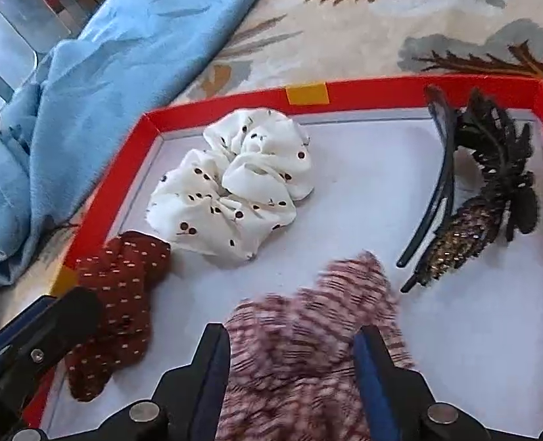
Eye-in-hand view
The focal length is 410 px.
> What is the distance between the camera and the surface at (6,384) in inches? Round it.
4
> Distance of the plaid scrunchie at (304,369) from the lens in inches? Round it.
5
> From the camera, how far is the surface at (192,34) in inches? Round it.
15
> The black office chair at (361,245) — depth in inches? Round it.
Not in the image.
